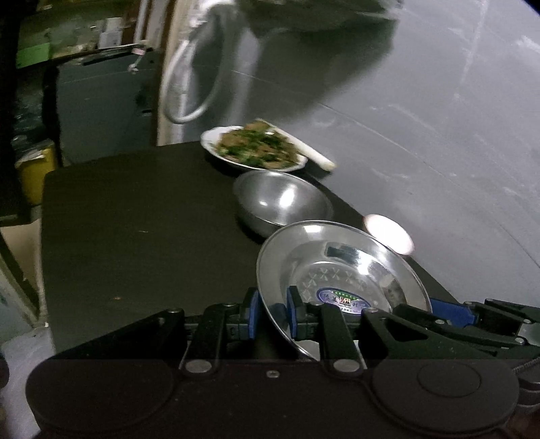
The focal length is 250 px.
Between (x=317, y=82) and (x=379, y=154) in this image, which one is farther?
(x=317, y=82)

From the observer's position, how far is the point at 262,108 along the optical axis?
545 millimetres

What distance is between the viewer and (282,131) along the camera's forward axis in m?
0.500

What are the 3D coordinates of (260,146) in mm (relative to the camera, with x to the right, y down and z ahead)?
(-23, -148, 421)

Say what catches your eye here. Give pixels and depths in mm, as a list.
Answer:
- black table (135, 220): 288 mm

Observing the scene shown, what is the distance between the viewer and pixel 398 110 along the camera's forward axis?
330mm

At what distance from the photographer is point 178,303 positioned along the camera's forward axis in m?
0.225

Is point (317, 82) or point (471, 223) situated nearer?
point (471, 223)

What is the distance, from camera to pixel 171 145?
45.5 centimetres

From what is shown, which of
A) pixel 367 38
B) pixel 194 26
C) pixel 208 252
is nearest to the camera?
pixel 208 252

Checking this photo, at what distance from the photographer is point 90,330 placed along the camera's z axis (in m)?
0.172

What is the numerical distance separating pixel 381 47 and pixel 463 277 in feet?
1.310

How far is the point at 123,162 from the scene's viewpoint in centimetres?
37.5

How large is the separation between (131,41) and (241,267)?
1.801 metres

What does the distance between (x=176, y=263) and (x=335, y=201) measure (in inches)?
11.86

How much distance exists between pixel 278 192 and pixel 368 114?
0.209 meters

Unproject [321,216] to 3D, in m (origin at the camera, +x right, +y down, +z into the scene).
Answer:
(0.062, -0.019, 0.320)

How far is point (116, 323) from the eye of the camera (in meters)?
0.188
